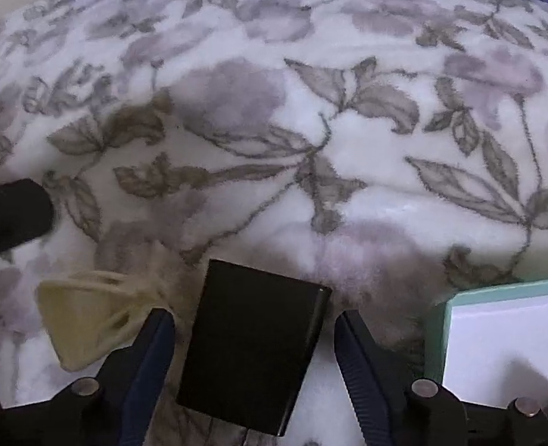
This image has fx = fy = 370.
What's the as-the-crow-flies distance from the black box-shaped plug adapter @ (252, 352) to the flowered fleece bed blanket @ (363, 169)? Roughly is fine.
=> 94 mm
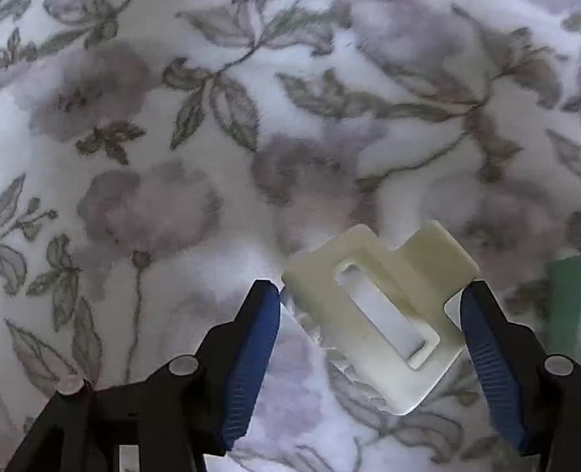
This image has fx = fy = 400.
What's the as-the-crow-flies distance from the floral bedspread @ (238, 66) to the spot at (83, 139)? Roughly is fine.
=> 85 mm
